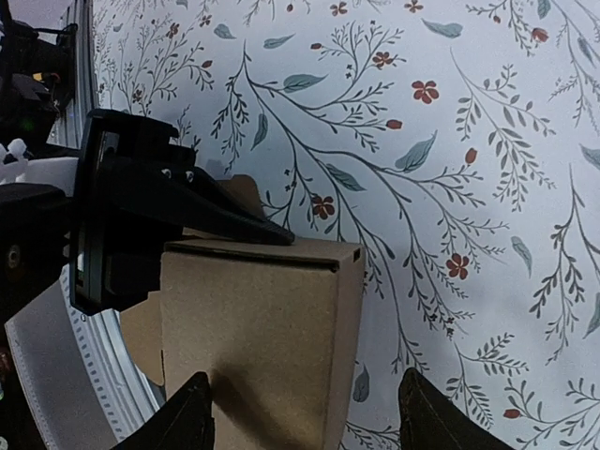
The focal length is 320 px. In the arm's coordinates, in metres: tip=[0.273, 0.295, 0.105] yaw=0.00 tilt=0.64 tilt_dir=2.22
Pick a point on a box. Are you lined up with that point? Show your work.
Box: at (263, 318)
Spot straight below the gripper: (305, 388)
Offset right in the picture ≈ -0.010 m
Offset up in the picture ≈ 0.025 m
Picture right, in the arm's axes = (cos(yaw), sin(yaw)) = (cos(0.00), sin(0.00)) = (1.000, 0.000)
Picture up, in the arm's axes = (-sin(yaw), cos(yaw)) = (0.000, 1.000)
Move = offset right · picture right + offset up · picture up = -0.010 · (1.000, 0.000) + 0.025 · (0.000, 1.000) = (-0.010, 0.025) m
New position = tip + move = (0.273, 0.295) + (-0.010, 0.025) = (0.263, 0.320) m
Distance to move = √((-0.010)² + 0.025²) = 0.027 m
Lined up (within 0.02 m)? 0.027 ≥ 0.02, so no
